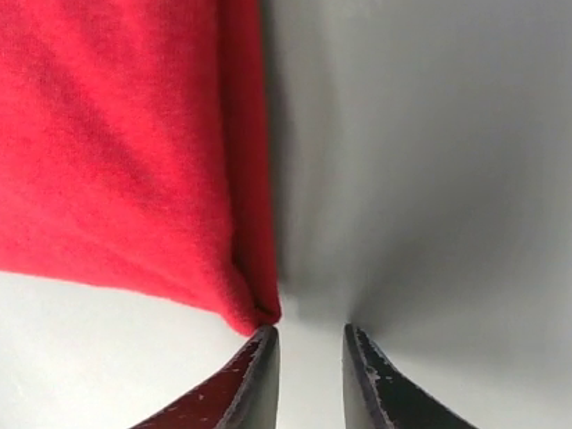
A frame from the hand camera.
With respect to the fingers, the red cloth at (75, 133) is located on the left.
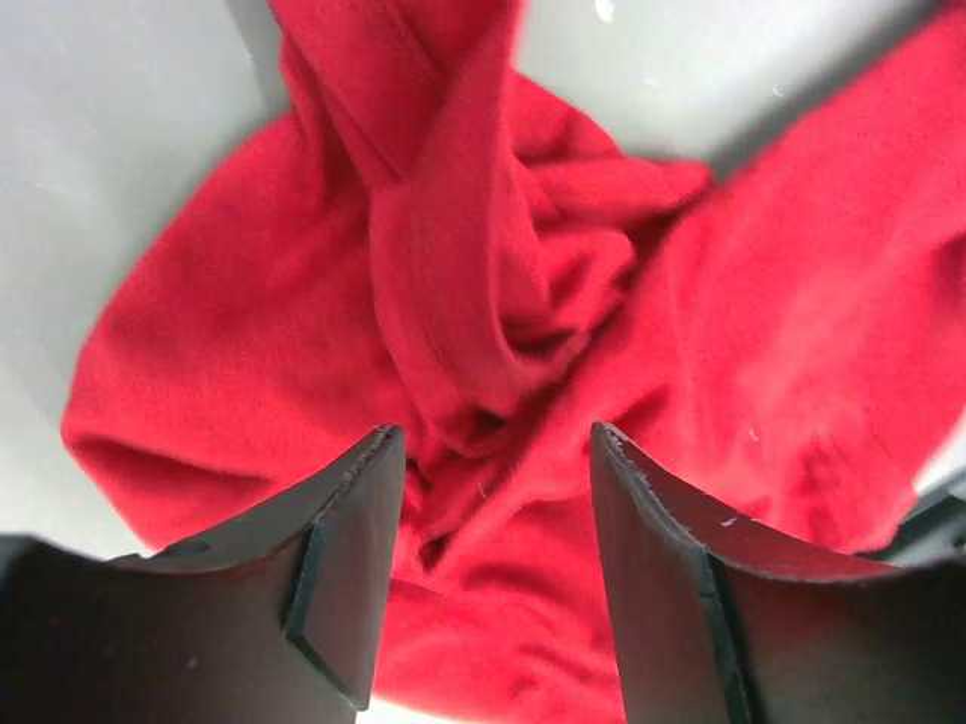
With respect to the fingers, the red cloth at (427, 255) is located on the left.
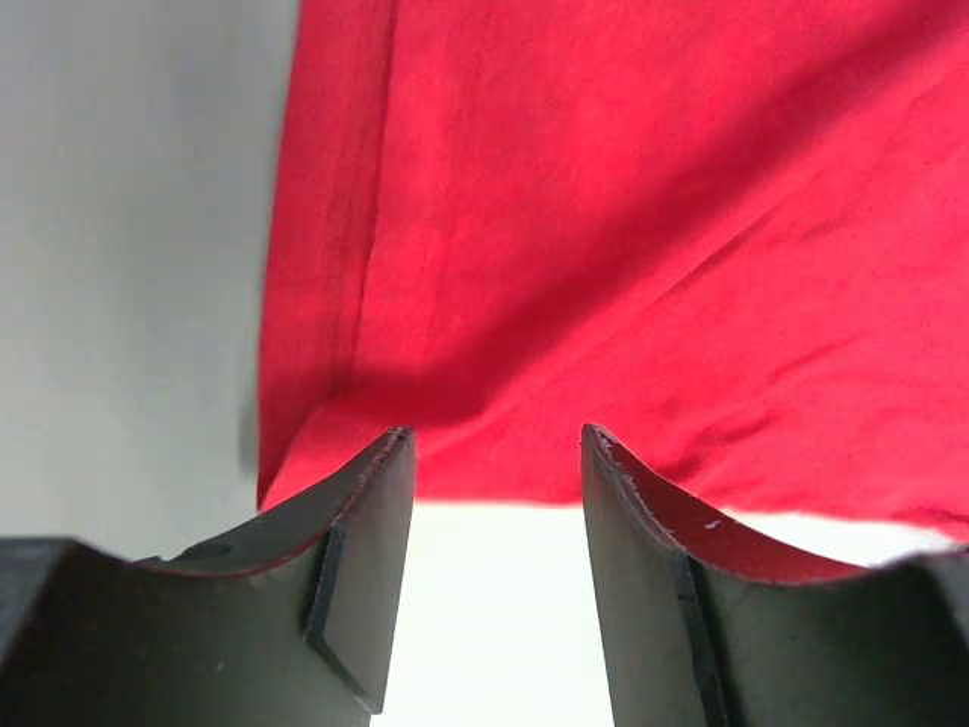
With respect to the fingers, the red cloth at (668, 223) is located on the right.
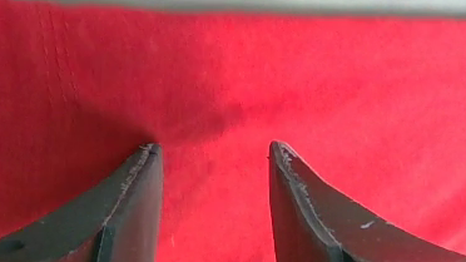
With respect to the fingers, the red cloth at (445, 122) is located on the right.
